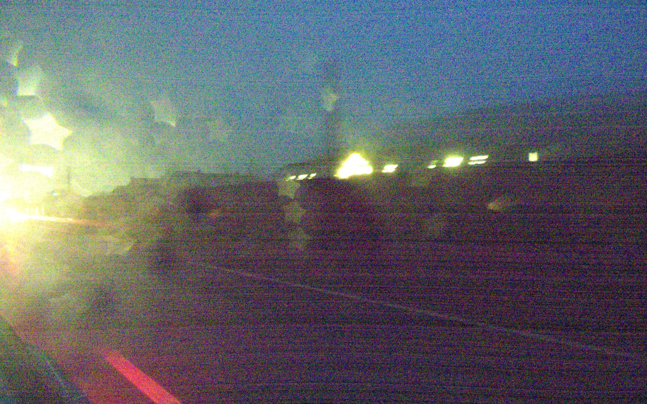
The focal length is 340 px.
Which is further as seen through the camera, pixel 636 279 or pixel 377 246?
pixel 377 246

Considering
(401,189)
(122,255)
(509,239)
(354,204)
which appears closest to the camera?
(509,239)

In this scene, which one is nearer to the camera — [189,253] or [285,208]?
[285,208]

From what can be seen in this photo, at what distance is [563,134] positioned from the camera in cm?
544

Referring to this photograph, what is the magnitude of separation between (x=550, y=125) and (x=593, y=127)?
57 centimetres

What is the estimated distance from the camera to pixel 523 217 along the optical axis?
19.0ft

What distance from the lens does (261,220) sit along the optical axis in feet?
34.3

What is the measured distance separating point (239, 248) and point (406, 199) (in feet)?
16.9

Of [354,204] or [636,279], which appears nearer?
[636,279]

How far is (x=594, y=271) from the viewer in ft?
14.3

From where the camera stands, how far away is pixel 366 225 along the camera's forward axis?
7.90 m

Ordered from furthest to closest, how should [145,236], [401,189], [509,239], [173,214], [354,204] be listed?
[145,236]
[173,214]
[354,204]
[401,189]
[509,239]

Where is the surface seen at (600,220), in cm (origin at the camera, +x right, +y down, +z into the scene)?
(426, 29, 508)

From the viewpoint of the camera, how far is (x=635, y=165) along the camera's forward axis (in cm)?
484

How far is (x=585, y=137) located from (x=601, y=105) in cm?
49

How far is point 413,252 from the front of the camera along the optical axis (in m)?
6.02

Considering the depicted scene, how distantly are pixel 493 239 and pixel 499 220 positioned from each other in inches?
14.7

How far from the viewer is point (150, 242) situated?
13409 mm

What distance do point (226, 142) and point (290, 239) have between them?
5.29 m

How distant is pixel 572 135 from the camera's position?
209 inches

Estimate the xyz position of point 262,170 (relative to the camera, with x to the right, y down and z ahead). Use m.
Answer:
(-10.38, -5.35, 61.87)

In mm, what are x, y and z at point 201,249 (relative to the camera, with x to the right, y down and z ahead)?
(-3767, 1538, 10855)

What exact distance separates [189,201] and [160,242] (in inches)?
74.5
